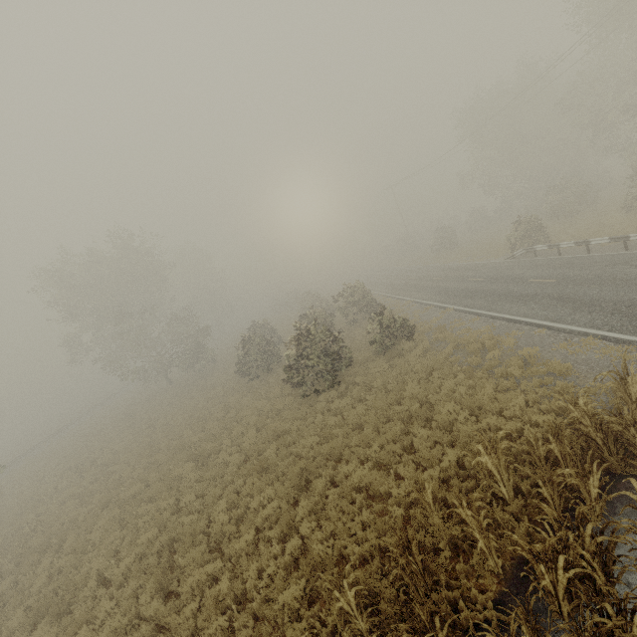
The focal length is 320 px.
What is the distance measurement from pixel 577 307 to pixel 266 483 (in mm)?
13866

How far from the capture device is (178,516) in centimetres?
1188

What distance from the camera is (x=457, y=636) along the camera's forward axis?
5312 mm

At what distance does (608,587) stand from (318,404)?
1161cm

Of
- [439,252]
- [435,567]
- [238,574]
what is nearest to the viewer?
[435,567]

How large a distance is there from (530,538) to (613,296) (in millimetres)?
10840

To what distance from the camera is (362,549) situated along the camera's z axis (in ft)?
23.3

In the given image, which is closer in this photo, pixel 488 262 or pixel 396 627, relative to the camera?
pixel 396 627

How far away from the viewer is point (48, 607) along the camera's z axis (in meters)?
9.55

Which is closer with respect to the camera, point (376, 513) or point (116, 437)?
point (376, 513)

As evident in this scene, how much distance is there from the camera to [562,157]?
1353 inches

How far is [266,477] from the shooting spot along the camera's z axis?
1118 centimetres

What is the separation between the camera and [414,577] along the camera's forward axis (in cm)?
589

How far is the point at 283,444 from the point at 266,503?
3083mm

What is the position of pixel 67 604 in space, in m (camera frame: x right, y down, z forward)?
(-7.86, 8.95, 9.96)

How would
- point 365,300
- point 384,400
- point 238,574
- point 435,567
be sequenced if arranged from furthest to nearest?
1. point 365,300
2. point 384,400
3. point 238,574
4. point 435,567

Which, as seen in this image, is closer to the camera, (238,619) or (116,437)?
(238,619)

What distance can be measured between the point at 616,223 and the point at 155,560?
30500mm

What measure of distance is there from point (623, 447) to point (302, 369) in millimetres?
12237

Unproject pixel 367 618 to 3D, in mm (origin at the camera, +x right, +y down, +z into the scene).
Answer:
(878, 5348, 5676)

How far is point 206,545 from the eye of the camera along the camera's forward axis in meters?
9.59

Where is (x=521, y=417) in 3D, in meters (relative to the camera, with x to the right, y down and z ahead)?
(5.42, 2.65, 8.52)
